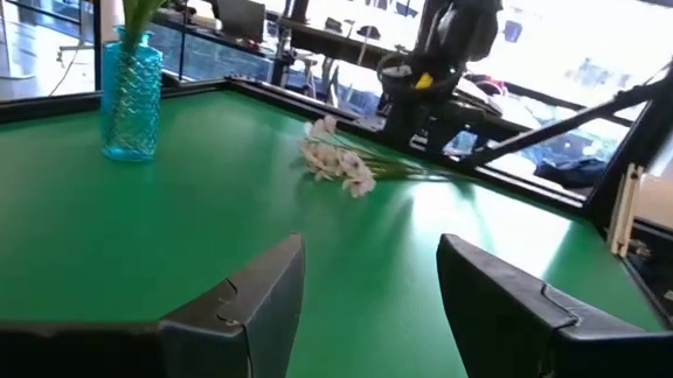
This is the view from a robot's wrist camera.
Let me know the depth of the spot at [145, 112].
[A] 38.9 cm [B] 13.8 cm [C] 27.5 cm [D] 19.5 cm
A
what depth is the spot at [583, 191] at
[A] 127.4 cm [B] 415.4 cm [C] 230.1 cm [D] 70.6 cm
D
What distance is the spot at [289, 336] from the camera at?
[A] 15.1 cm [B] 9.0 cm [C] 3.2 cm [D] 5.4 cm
B
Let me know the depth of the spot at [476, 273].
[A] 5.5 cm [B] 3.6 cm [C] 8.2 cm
C
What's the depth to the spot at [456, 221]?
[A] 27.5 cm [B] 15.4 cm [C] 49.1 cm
C
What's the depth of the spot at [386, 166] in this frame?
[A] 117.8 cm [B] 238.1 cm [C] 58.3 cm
C
